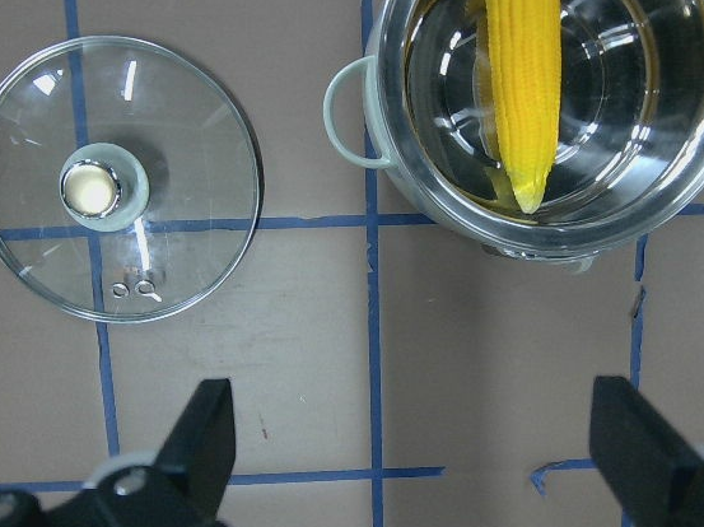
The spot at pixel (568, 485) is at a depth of 22.2 inches.
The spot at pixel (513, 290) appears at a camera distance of 20.8 inches.
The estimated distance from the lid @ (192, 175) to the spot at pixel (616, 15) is 14.0 inches.
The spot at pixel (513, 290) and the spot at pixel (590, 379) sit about 4.4 inches from each other.
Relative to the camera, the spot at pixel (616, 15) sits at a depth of 16.9 inches.
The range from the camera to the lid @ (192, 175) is 19.9 inches.
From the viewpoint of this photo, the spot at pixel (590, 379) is 21.4 inches away.
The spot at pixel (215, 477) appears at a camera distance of 5.1 inches.
